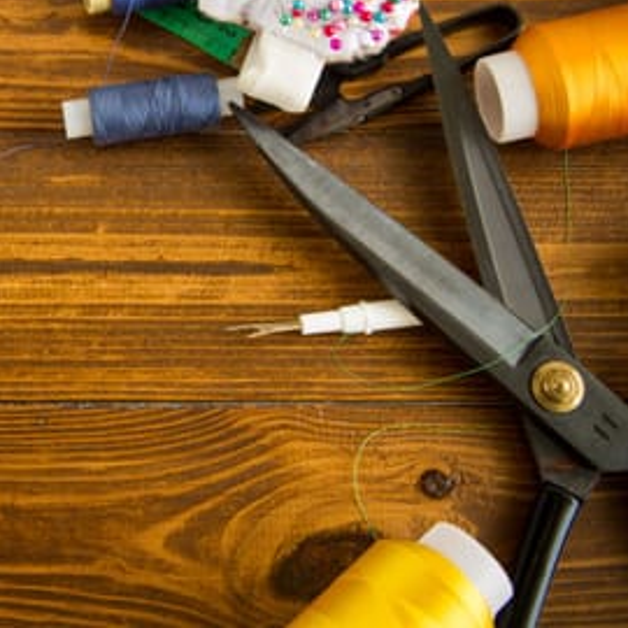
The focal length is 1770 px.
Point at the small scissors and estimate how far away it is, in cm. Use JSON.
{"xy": [401, 91], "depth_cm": 55.7}
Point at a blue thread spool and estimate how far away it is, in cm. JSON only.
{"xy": [150, 108], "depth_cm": 55.2}
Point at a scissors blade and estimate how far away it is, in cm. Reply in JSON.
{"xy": [461, 310], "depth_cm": 52.5}
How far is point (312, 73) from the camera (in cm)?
54.8
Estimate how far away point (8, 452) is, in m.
0.547
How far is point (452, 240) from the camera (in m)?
0.557
